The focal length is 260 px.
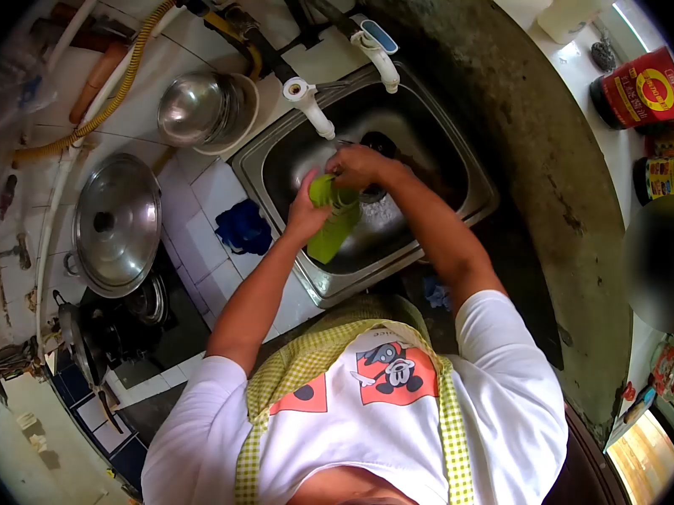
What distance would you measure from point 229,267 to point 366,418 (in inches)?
20.84

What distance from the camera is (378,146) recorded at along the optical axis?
1.867 ft

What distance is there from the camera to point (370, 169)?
1.262 feet

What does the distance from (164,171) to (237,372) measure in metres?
0.64

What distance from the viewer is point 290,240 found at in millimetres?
419

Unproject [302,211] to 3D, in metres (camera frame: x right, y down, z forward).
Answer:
(-0.059, -0.070, 0.434)

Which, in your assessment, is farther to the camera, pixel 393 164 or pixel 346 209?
pixel 346 209

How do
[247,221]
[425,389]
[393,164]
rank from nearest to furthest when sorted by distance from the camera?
[425,389] < [393,164] < [247,221]

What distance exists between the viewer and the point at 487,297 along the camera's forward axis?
24.5cm

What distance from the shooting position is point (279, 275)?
15.78 inches

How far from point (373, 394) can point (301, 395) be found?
2.62 inches

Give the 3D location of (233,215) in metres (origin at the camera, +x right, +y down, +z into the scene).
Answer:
(-0.242, -0.087, 0.568)

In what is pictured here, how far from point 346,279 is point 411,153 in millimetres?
374

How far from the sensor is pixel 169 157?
23.02 inches

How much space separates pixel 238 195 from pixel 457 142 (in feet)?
1.66

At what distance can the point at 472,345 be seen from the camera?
22.2 cm

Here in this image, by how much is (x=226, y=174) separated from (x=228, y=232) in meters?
0.15

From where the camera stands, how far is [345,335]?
27.1cm

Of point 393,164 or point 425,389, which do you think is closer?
point 425,389

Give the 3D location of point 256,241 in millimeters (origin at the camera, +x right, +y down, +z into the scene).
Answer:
(-178, -25, 555)

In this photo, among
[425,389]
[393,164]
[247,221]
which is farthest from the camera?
[247,221]

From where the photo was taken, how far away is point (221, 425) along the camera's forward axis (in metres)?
0.17
